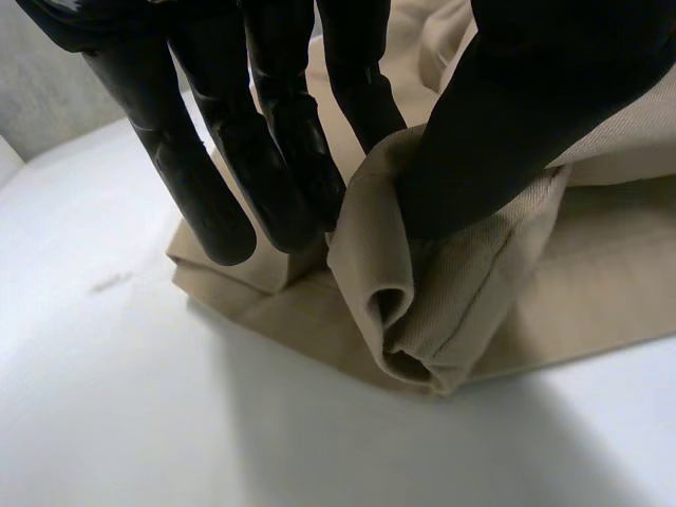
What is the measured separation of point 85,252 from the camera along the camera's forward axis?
291 millimetres

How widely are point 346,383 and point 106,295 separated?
0.534ft

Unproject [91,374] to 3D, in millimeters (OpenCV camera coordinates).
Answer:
(-115, 55, 191)

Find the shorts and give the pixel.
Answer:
(444, 306)

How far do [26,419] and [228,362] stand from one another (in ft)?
0.31

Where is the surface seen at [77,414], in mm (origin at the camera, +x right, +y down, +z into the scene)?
(-112, 68, 176)

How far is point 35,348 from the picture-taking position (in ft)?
0.72

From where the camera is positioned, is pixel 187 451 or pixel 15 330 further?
pixel 15 330

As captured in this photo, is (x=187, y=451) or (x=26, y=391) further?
(x=26, y=391)

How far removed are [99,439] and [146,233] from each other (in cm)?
15.1

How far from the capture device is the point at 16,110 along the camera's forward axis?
2.202 feet

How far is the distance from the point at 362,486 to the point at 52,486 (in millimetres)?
119

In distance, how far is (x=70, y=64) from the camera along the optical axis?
65.9cm

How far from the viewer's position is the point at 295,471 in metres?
0.14

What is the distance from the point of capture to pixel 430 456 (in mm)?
126

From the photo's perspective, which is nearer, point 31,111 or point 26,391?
point 26,391

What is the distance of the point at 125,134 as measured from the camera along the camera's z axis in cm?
60.5

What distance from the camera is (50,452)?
6.53 inches
